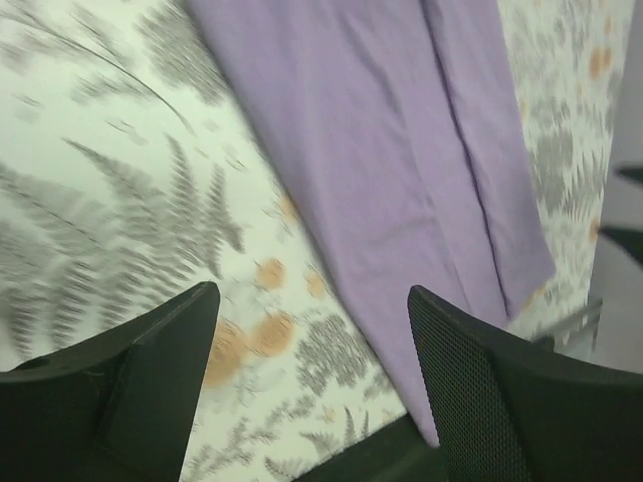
Input: Fingertips: closer than 10 inches to the purple cloth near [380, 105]? Write 1 for yes and 0 for no.
Output: 1
